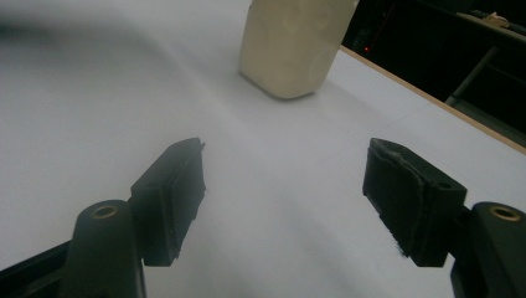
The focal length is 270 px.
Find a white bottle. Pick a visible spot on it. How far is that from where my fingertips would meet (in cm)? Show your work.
Where the fingertips would meet: at (283, 164), depth ≈ 11.2 cm
White bottle: at (294, 27), depth ≈ 22.8 cm
Forward = object depth − fingertip depth = 22.8 − 11.2 = 11.6 cm
Right of the fingertips ≈ 1.8 cm
Down from the fingertips ≈ -10.9 cm
Total distance = √(forward² + right² + down²) = √(11.6² + 1.8² + (-10.9)²) = 16.0 cm
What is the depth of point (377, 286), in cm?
14.9
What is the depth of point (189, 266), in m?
0.13
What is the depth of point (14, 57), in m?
0.22
